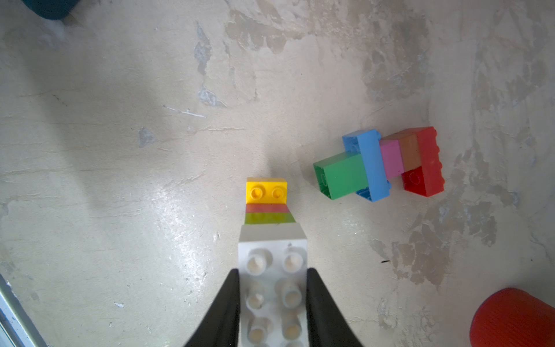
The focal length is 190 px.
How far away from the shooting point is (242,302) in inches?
3.36

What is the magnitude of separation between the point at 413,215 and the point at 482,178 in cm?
10.0

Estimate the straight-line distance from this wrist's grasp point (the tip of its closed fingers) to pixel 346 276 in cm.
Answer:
18.0

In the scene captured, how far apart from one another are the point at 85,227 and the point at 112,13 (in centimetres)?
18.9

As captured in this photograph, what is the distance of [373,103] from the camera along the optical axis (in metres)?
0.21

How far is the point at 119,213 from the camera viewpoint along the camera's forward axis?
0.20m

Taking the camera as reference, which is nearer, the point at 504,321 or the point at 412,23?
the point at 412,23

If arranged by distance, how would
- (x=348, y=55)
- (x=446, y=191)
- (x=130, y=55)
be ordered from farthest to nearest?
(x=446, y=191), (x=348, y=55), (x=130, y=55)

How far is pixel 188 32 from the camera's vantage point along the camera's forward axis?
0.598 ft

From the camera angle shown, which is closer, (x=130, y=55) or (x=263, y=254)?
(x=263, y=254)

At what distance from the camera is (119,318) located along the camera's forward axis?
0.688ft

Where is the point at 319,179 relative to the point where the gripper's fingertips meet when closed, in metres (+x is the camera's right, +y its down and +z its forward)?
(0.048, -0.043, 0.115)

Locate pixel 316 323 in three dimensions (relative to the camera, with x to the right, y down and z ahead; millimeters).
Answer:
(15, 51, 70)

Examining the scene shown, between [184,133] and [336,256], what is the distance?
21.1 cm

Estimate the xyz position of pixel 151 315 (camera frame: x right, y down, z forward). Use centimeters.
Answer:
(-13.5, 14.8, 21.4)

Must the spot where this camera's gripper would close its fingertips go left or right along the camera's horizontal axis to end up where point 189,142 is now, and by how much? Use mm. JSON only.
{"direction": "left", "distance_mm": 85}

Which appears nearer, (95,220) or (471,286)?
(95,220)

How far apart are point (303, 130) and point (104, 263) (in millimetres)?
243

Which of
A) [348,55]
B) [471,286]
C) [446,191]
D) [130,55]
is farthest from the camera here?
[471,286]

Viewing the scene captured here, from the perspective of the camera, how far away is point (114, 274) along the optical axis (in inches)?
8.00

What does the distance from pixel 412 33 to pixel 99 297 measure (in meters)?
0.42

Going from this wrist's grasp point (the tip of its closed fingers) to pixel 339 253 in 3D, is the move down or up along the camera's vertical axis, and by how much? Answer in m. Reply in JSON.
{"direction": "down", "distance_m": 0.040}

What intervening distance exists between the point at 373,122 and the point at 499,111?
0.16 meters

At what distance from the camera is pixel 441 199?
0.784ft

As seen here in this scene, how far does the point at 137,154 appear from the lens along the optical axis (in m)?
0.19

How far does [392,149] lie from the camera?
18.8 centimetres

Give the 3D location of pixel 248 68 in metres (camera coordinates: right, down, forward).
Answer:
(-0.025, -0.095, 0.193)
